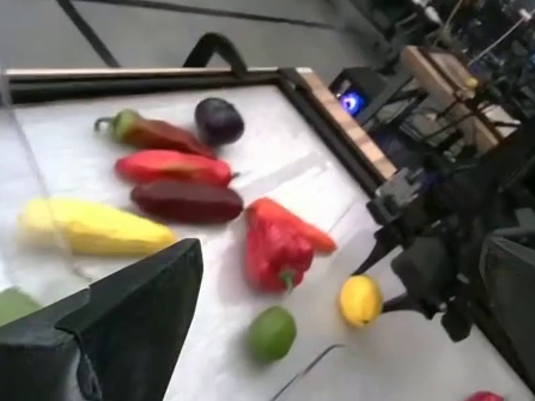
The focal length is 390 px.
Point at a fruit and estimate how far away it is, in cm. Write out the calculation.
Position in the image: (359, 293)
Edge pixels: (360, 275), (360, 327)
Span in the image = 327 - 275 = 52 px
Real span ≈ 6.2 cm
Distance = focal length × real span / span in the image = 390 × 6.2 / 52 = 46.5 cm
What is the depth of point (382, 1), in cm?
476.7
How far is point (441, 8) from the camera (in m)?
4.451
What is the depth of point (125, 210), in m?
0.386
